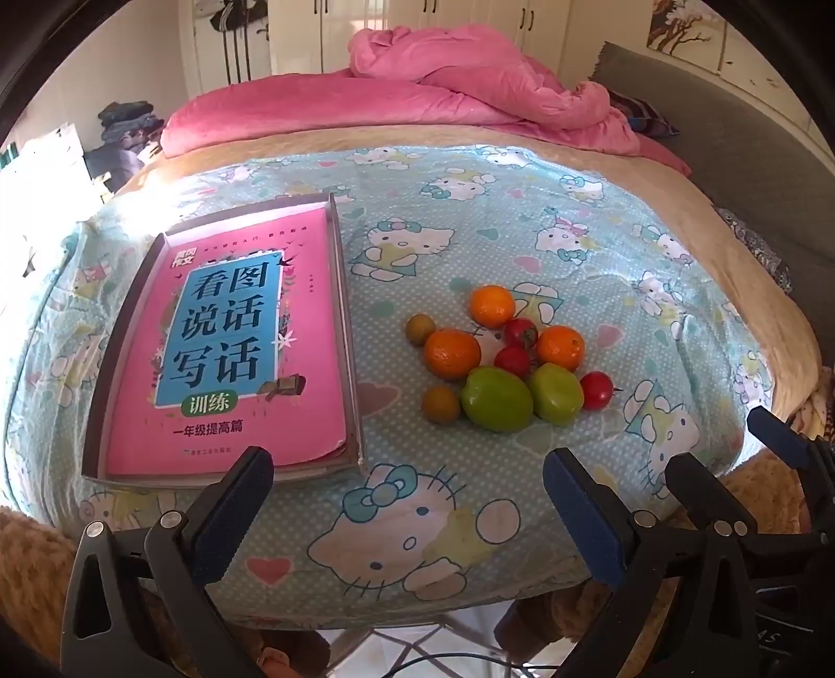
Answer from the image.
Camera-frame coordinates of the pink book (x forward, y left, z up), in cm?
23.0, 14.8, 0.3
